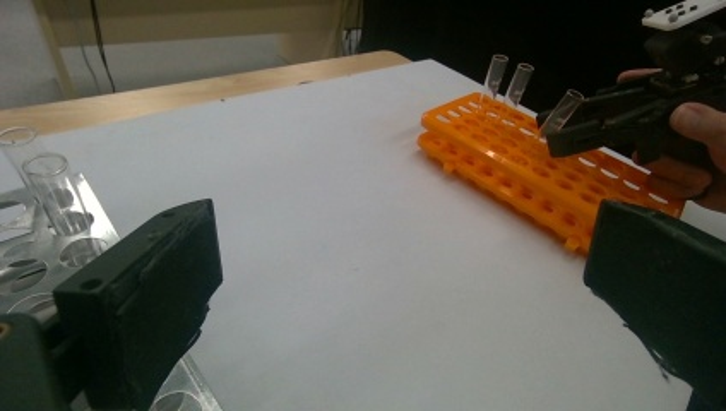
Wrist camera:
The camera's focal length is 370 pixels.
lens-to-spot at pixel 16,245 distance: 17 centimetres
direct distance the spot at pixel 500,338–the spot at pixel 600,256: 19 centimetres
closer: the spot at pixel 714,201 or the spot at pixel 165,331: the spot at pixel 165,331
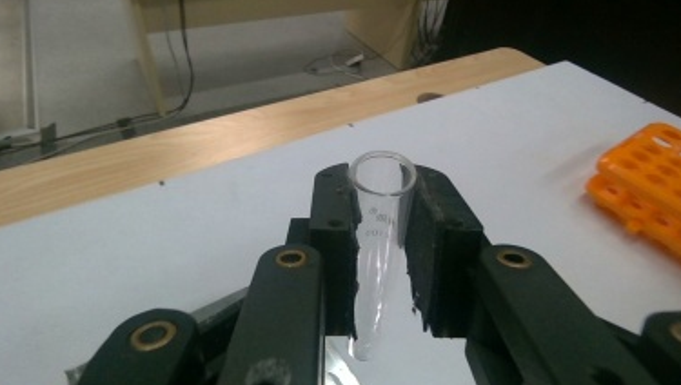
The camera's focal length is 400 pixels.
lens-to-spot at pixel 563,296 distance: 6 centimetres
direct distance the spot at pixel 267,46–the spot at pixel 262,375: 215 centimetres
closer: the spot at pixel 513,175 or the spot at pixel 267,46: the spot at pixel 513,175
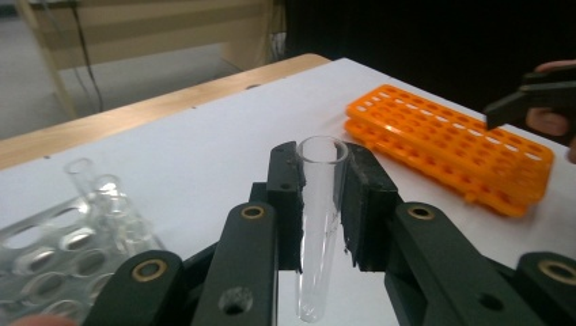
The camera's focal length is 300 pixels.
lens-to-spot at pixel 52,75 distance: 129 centimetres
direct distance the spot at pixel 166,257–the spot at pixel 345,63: 67 centimetres
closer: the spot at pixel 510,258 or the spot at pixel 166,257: the spot at pixel 166,257
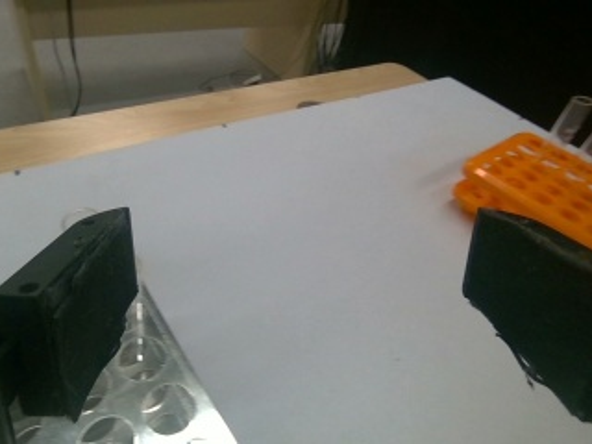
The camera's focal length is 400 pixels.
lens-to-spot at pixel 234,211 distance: 33 centimetres
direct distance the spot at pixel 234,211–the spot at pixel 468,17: 118 centimetres
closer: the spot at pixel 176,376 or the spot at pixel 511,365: the spot at pixel 176,376
